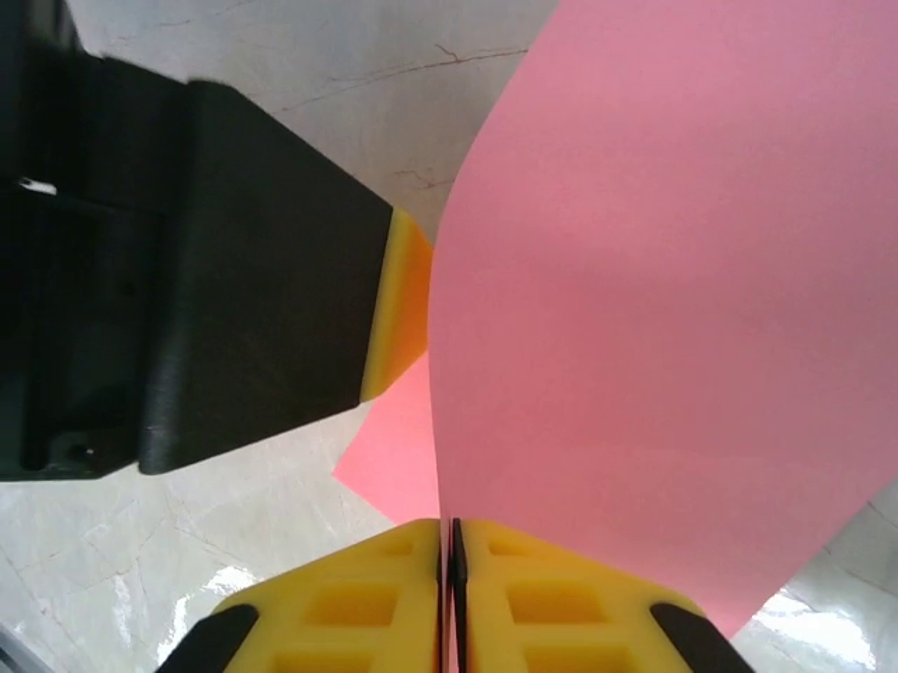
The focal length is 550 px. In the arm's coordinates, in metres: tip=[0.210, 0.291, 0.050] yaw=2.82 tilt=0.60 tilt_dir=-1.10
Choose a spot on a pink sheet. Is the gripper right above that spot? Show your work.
Pink sheet: at (665, 283)
Spot straight below the gripper: (526, 479)
Gap right in the picture ≈ 0.030 m
Gap up in the picture ≈ 0.045 m
Picture right, in the arm's axes = (cos(yaw), sin(yaw)) = (cos(2.82), sin(2.82)) = (-0.949, 0.316)
Picture up, in the arm's axes = (-sin(yaw), cos(yaw)) = (-0.316, -0.949)
Move = gap right × picture right + gap up × picture up = 0.030 × (-0.949, 0.316) + 0.045 × (-0.316, -0.949) = (-0.043, -0.033) m
Goal = tip + move = (0.210, 0.291) + (-0.043, -0.033) = (0.167, 0.258) m
Length of the move = √((-0.043)² + (-0.033)²) = 0.054 m
Lined up (within 0.02 m)? 0.054 ≥ 0.02, so no
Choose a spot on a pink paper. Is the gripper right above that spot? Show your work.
Pink paper: at (385, 466)
Spot straight below the gripper: (526, 479)
Gap right in the picture ≈ -0.040 m
Gap up in the picture ≈ -0.002 m
Picture right, in the arm's axes = (cos(yaw), sin(yaw)) = (cos(2.82), sin(2.82)) = (-0.949, 0.316)
Picture up, in the arm's axes = (-sin(yaw), cos(yaw)) = (-0.316, -0.949)
Move = gap right × picture right + gap up × picture up = -0.040 × (-0.949, 0.316) + (-0.002) × (-0.316, -0.949) = (0.039, -0.011) m
Goal = tip + move = (0.210, 0.291) + (0.039, -0.011) = (0.249, 0.280) m
Length of the move = √(0.039² + (-0.011)²) = 0.041 m
Lined up (within 0.02 m)? 0.041 ≥ 0.02, so no
